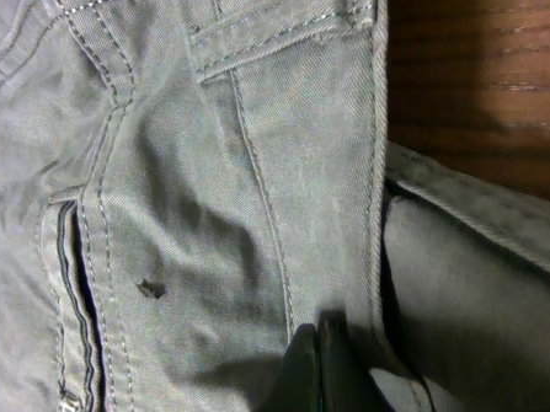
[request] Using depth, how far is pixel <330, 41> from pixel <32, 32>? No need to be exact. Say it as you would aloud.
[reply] six inches
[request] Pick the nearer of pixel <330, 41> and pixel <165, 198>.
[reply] pixel <330, 41>
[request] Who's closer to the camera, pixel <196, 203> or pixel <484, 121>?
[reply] pixel <484, 121>
